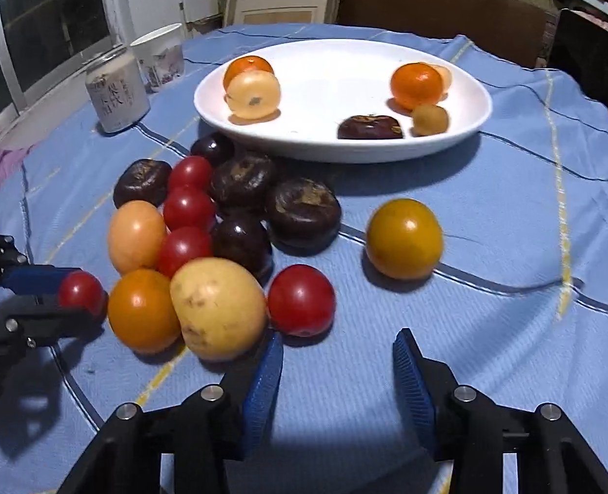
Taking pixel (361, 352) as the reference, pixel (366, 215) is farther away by 47 mm.
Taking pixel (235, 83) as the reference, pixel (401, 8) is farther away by 668 mm.
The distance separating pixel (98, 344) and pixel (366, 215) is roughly 172 mm.
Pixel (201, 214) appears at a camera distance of 154 mm.
